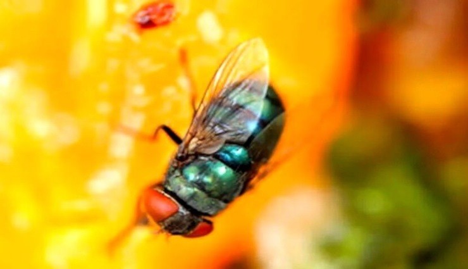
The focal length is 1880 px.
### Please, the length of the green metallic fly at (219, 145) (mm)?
11 mm.

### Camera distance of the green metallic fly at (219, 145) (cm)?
9.7 cm.

